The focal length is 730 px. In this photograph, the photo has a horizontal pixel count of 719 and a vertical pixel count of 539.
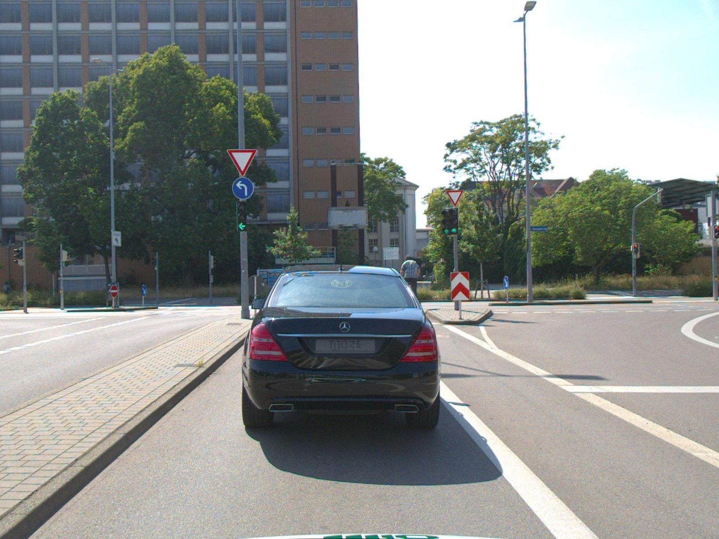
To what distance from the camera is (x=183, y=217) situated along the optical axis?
194 feet

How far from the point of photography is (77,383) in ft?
28.6

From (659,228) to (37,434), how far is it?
58.1 meters

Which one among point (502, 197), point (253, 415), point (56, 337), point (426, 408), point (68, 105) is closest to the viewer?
point (426, 408)

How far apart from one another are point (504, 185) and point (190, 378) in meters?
72.0

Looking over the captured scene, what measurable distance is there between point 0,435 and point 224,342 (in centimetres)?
761

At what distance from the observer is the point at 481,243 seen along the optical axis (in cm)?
4561

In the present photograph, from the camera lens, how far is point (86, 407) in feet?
23.7

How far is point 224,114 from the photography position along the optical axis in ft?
192

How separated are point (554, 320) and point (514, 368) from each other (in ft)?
31.6

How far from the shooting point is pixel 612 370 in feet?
36.5

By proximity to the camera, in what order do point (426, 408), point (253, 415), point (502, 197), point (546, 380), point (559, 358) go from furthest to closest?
point (502, 197) > point (559, 358) > point (546, 380) > point (253, 415) > point (426, 408)

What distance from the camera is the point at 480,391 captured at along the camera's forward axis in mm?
9241

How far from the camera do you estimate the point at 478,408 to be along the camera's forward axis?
8.02 m

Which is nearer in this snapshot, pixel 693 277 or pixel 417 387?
pixel 417 387

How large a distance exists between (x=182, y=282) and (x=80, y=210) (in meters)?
11.0

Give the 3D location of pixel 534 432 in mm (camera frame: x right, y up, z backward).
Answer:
(1649, -1471, -6913)

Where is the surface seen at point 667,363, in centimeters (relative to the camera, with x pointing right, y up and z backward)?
(504, -146, -1202)

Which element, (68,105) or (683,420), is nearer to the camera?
(683,420)

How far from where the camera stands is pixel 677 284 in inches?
2006

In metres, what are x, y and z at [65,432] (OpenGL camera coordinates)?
(-2.48, -1.31, -6.07)

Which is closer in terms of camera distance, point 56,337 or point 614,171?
point 56,337

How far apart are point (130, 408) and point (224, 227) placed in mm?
52329
